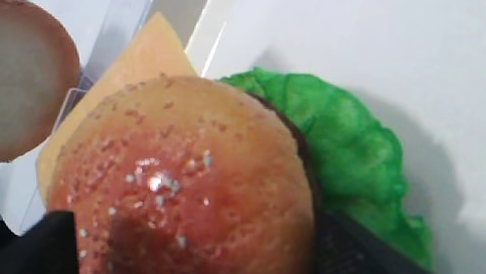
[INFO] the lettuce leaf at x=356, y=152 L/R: right
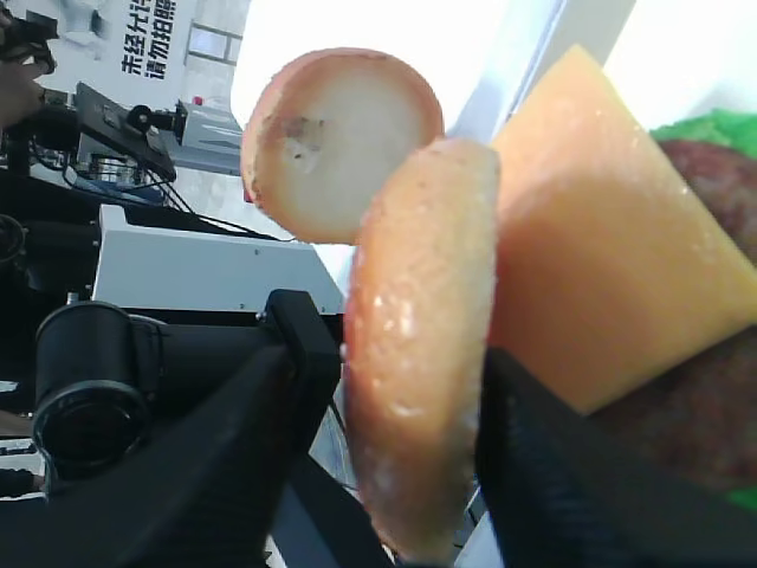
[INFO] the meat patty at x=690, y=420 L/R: right
